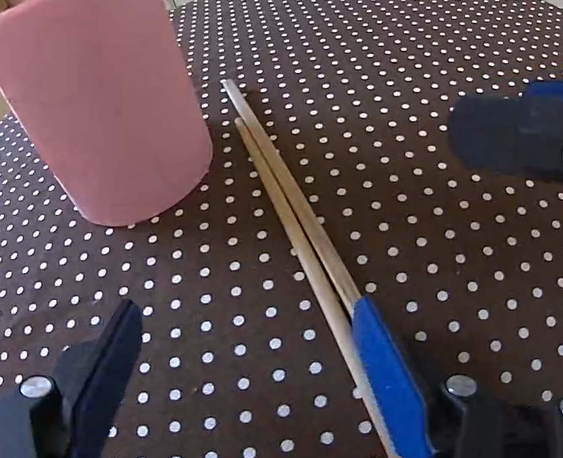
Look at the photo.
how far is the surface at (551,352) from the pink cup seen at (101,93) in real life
I'd say 18.4 centimeters.
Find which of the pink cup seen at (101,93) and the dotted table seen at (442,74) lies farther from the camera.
Looks like the dotted table.
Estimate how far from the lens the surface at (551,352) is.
Estimated at 11.2 centimeters.
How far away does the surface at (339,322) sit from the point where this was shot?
It's 13.6 centimeters away.
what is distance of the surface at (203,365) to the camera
Somewhere near 13.4 centimeters.
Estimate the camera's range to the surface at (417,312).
The surface at (417,312) sits about 13.2 centimeters away.
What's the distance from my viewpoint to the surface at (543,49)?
It's 22.2 centimeters away.
